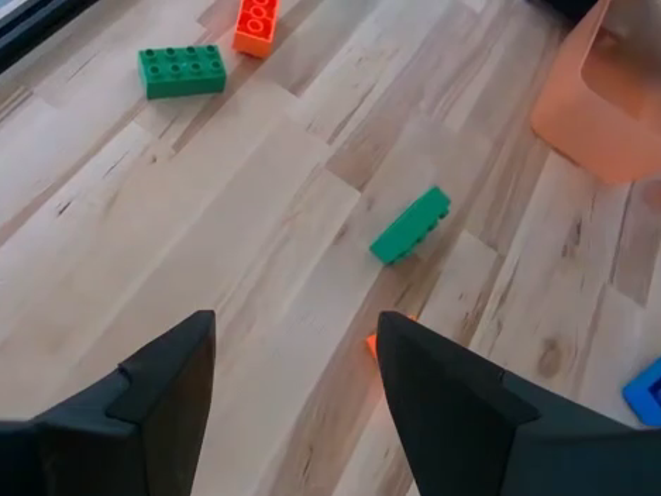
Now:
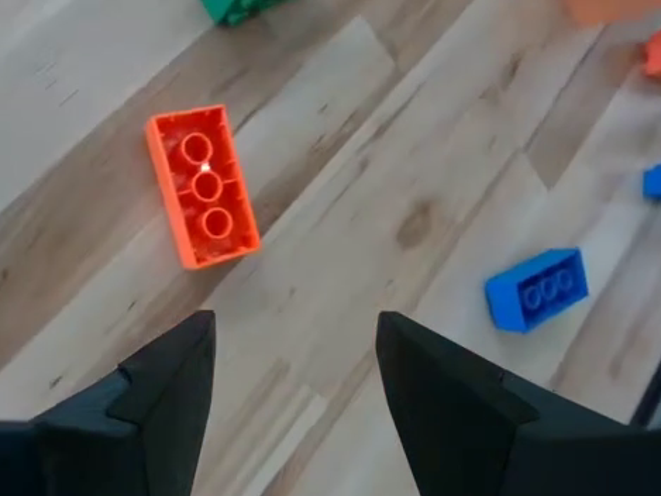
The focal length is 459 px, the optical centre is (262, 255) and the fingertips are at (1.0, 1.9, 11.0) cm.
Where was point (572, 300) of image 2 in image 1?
out of view
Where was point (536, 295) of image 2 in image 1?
out of view
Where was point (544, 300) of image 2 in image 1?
out of view
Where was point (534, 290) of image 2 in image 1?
out of view
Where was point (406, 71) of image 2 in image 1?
[505, 255]
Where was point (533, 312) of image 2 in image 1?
out of view
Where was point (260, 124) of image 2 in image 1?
[427, 317]
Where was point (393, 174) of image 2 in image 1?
[521, 325]
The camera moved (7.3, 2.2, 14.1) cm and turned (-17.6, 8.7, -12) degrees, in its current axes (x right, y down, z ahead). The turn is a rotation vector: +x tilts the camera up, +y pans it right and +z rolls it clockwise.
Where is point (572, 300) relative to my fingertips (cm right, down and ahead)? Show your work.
Same point in image 1: out of view, so can't triangulate
Depth by eye ≈ 28.6 cm
Right of the camera ≈ 19.6 cm
Down from the camera ≈ 2.9 cm
Offset = (right, down, depth) - fingertips = (19.6, 2.9, 28.6) - (1.0, 1.9, 11.0) = (18.6, 1.0, 17.6) cm
Between the fingers? no
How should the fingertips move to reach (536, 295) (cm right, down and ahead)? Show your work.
Same point in image 1: out of view, so can't triangulate
Depth by eye ≈ 27.5 cm
Right of the camera ≈ 16.6 cm
Down from the camera ≈ 2.4 cm
Offset = (right, down, depth) - fingertips = (16.6, 2.4, 27.5) - (1.0, 1.9, 11.0) = (15.6, 0.5, 16.5) cm
Between the fingers? no
